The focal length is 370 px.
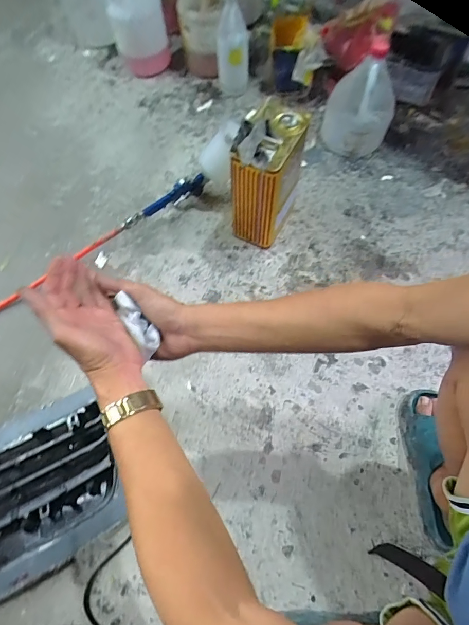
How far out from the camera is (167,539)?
286 millimetres

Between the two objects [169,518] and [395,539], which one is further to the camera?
[395,539]

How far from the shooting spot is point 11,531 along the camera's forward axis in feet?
2.090

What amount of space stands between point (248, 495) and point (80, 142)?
1013mm

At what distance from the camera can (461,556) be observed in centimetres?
39.0

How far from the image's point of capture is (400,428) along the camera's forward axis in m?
0.700

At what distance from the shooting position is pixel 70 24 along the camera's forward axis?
3.914 feet

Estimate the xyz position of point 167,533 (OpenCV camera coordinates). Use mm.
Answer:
(-52, 172, 289)

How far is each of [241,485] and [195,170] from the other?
741mm

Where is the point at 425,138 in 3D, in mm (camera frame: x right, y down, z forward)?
(505, -463, 984)

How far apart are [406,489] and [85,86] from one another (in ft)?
4.377

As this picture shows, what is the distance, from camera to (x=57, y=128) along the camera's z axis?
107.9 cm

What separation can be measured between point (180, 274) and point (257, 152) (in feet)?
1.052

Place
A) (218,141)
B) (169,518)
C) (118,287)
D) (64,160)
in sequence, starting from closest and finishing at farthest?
1. (169,518)
2. (118,287)
3. (218,141)
4. (64,160)

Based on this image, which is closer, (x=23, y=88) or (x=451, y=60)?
(x=451, y=60)

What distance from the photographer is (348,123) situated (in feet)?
2.957

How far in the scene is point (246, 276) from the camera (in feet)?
2.787

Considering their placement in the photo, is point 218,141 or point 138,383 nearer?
point 138,383

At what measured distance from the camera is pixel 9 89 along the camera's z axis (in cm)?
112.1

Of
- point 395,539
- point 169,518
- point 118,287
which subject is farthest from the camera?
point 395,539

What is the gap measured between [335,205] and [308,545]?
73.8 centimetres

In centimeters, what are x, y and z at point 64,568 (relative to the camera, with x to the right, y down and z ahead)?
(-28.5, 42.7, 62.0)

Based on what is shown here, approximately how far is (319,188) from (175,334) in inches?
26.96
